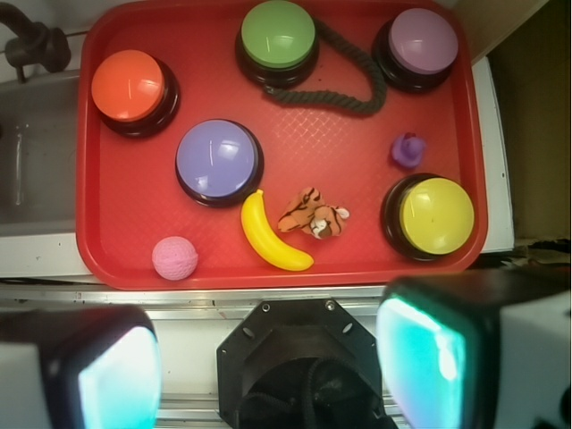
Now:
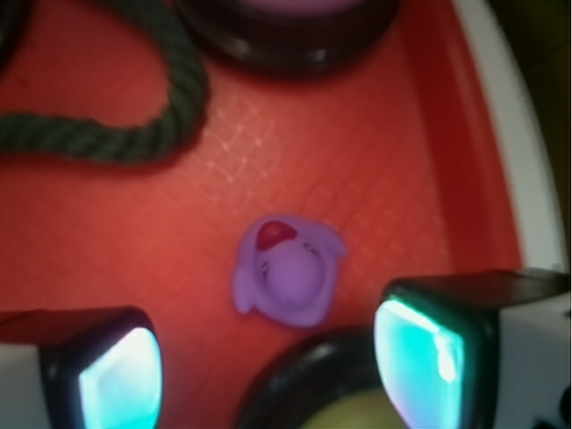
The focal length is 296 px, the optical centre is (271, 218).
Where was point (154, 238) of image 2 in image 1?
[365, 139]
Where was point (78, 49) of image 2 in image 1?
[339, 71]
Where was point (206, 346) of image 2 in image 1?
[380, 175]
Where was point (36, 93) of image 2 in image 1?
[325, 85]
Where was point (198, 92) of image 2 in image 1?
[385, 92]
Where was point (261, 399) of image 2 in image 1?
[402, 186]
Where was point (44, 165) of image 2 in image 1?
[329, 111]
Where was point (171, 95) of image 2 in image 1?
[376, 92]
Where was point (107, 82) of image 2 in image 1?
[350, 85]
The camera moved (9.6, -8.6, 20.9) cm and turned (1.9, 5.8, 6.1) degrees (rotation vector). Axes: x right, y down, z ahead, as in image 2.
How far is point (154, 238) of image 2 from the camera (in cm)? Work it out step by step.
In image 1: (365, 139)
Lens distortion: small
Without the rotation = (365, 139) rotated by (-1.9, -5.8, -6.1) degrees = (324, 144)
Parallax in x = 324 - 154 = 170 px
Pixels from centre = 324 - 271 = 53 px
Depth = (focal length · move right - pixels from centre · move ahead) / parallax = (296 · 9.6 - 53 · 20.9) / 170 = (2841.6 - 1107.7) / 170 = 1733.9 / 170 = 10.2 cm
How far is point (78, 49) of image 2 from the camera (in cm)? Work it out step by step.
In image 1: (339, 71)
Lens distortion: too large to triangulate
Depth by eye ≈ 10.2 cm
